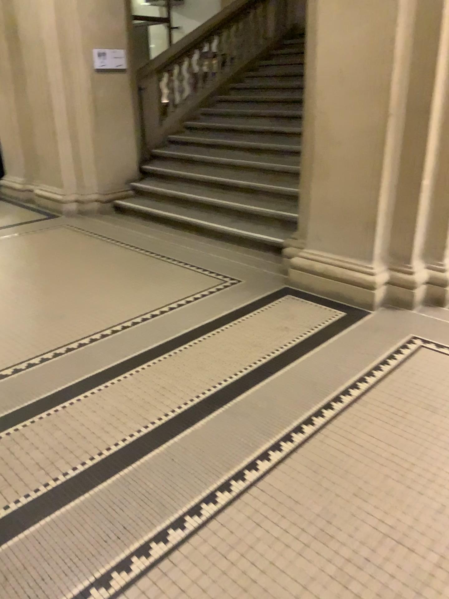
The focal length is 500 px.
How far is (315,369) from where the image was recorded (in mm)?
2709

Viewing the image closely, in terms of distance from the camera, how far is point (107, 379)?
266 cm

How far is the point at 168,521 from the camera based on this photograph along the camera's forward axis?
1772mm

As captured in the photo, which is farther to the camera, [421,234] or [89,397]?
[421,234]

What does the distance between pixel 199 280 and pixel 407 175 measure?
5.63ft

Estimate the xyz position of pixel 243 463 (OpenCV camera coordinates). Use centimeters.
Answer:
(8, 70, 205)

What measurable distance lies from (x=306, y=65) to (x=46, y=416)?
267cm

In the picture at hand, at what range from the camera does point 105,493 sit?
1.90 m

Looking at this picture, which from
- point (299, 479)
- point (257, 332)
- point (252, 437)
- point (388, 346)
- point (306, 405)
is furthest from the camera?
point (257, 332)

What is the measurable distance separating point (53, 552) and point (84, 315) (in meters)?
1.91

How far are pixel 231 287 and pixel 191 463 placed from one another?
1.96m

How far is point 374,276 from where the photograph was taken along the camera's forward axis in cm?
339

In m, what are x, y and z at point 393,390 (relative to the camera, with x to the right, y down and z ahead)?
(0.85, 0.49, 2.51)

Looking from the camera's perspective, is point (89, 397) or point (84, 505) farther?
point (89, 397)

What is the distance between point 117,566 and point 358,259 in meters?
2.53

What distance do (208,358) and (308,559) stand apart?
1.38 m

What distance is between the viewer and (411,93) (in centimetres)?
306

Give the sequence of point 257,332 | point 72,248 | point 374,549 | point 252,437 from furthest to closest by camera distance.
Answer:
1. point 72,248
2. point 257,332
3. point 252,437
4. point 374,549

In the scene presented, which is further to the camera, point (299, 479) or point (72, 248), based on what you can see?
point (72, 248)

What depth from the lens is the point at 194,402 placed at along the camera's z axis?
245 centimetres

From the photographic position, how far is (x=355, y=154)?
10.7 ft

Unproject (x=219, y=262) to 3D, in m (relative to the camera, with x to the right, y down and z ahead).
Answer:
(-0.03, -0.27, 4.41)

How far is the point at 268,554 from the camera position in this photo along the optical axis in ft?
5.39
